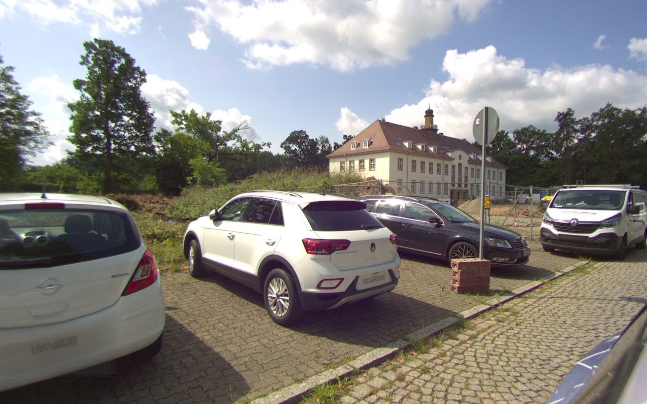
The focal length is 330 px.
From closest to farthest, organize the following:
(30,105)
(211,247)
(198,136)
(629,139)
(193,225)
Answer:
(211,247), (193,225), (30,105), (198,136), (629,139)

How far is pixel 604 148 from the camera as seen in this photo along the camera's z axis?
251ft

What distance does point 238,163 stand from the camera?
72.4 meters

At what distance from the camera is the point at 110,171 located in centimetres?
5284

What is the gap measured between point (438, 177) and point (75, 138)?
62158mm

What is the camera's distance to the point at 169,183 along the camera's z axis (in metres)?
49.0

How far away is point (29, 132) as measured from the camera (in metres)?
36.5

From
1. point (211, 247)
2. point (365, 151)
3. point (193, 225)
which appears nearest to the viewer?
point (211, 247)

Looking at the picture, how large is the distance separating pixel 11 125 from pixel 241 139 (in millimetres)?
39214

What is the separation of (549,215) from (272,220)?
29.1 ft

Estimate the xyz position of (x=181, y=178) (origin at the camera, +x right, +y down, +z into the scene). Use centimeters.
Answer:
(-2099, -293, 5084)

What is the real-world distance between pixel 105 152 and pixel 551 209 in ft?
170

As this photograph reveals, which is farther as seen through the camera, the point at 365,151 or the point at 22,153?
the point at 365,151

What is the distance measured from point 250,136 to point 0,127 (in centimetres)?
3457

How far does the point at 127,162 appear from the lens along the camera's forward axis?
48201 millimetres

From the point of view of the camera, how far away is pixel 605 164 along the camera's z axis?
257 ft

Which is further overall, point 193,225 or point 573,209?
point 573,209

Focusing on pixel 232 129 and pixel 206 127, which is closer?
pixel 206 127

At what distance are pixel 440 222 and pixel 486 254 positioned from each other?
1.17 m

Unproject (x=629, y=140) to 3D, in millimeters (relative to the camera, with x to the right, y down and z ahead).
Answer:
(72640, -12911, 78323)

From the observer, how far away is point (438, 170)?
68.8 metres

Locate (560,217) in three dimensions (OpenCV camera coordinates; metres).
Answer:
(6.77, 0.53, 9.36)

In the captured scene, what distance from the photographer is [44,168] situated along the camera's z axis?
47276mm
